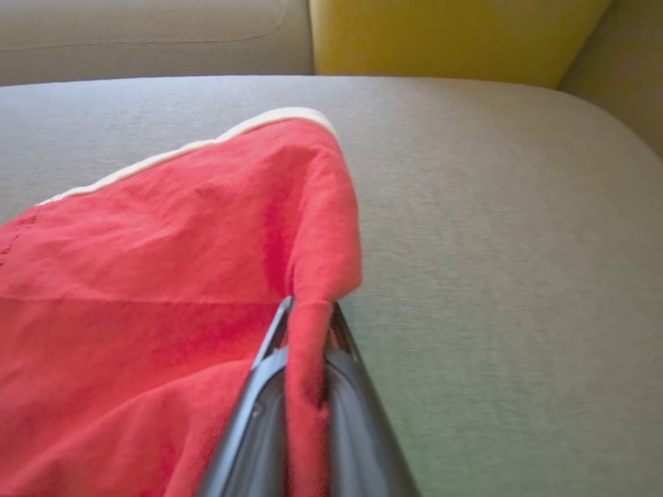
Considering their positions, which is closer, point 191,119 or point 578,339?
point 578,339

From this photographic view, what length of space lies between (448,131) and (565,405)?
222 millimetres

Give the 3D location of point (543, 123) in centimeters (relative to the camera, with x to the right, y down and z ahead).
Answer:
(18.5, -10.9, 31.8)

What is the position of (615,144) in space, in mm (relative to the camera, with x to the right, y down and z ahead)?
(243, -89, 312)

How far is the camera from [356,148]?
0.27 meters

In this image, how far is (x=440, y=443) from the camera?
0.15m

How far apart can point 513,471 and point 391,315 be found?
0.09 m

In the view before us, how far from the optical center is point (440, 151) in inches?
11.10

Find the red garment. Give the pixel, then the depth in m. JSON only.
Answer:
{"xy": [137, 277], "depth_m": 0.150}

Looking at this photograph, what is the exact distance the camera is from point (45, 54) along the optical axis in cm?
40.5

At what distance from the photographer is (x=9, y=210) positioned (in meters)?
0.21

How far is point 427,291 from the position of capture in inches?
7.71

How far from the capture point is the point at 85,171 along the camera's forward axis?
9.40 inches

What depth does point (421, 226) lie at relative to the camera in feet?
0.74

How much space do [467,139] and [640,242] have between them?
0.459 ft

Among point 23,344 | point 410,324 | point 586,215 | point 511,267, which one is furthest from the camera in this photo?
point 586,215

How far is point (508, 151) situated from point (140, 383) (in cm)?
30.4

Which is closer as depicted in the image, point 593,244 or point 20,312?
point 20,312
